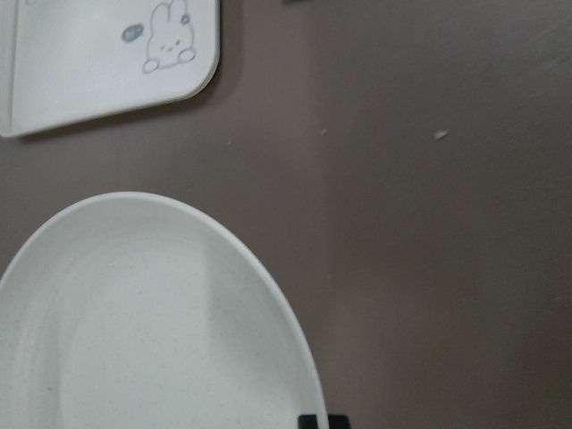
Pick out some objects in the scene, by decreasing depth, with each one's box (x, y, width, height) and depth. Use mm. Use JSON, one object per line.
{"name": "white tray", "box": [0, 0, 219, 137], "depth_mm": 430}
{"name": "small white crumb", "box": [433, 130, 17, 11], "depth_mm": 254}

